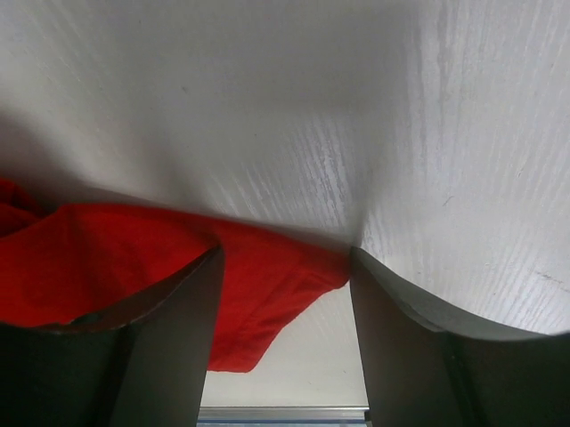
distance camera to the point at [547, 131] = 103 millimeters
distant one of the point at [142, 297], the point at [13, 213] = The point at [13, 213]
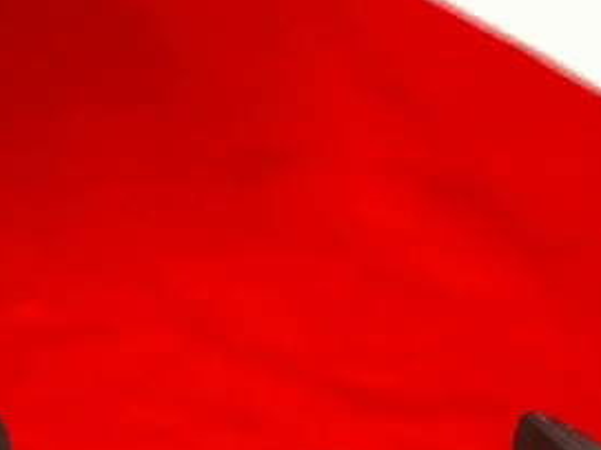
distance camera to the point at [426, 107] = 251 millimeters
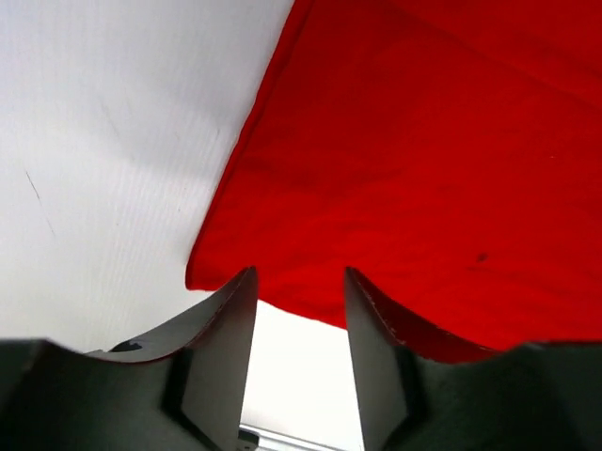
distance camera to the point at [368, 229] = 191 millimeters
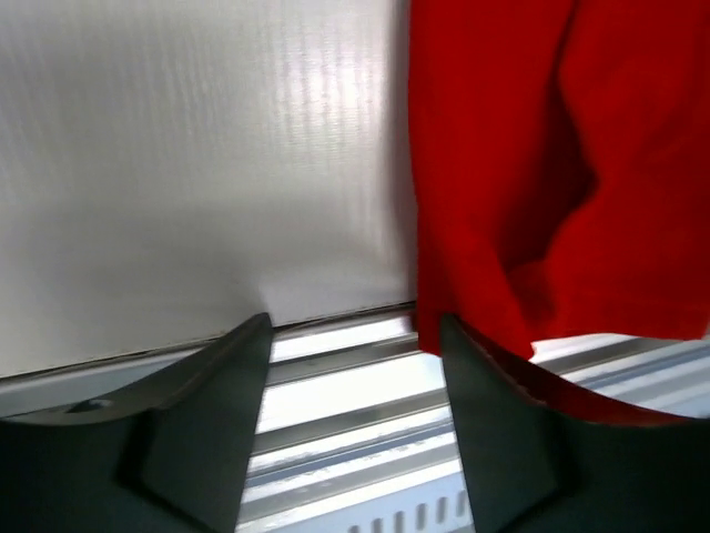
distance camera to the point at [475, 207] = 152 millimeters
